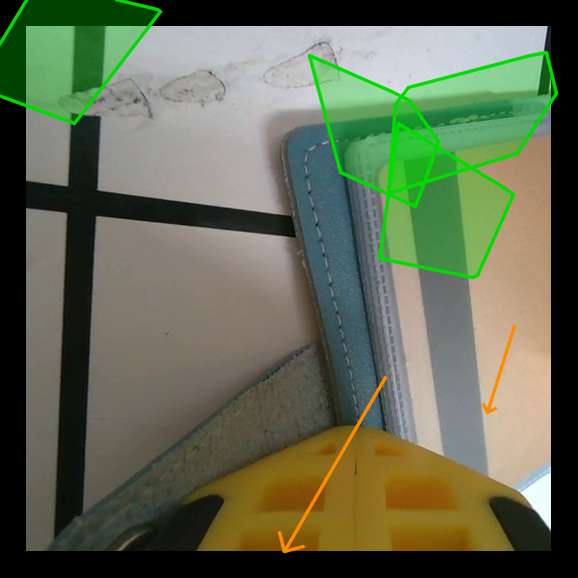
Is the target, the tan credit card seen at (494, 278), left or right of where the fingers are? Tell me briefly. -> From what I can see, right.
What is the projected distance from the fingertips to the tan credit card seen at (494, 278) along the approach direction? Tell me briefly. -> Around 0.019 meters forward.
